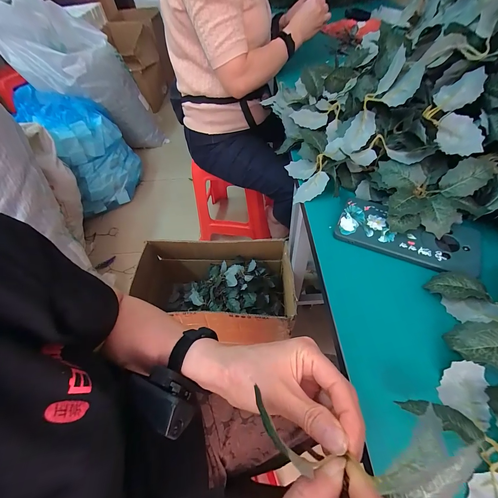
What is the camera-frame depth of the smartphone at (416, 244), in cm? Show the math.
Edges: (338, 220), (480, 255)
Actual size parallel to the image plane ≈ 18.8 cm
Size in the image = √((480 - 338)² + (255 - 220)²) = 146 px
Focal length ≈ 250 px
Depth = focal length · actual size / size in the image = 250 · 18.8 / 146 = 32.2 cm
